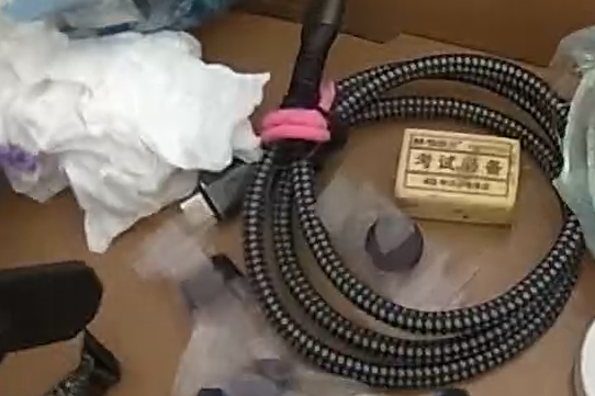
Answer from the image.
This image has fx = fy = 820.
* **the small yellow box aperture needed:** 3.1cm
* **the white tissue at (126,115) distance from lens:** 21.1cm
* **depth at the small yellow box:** 20.5cm
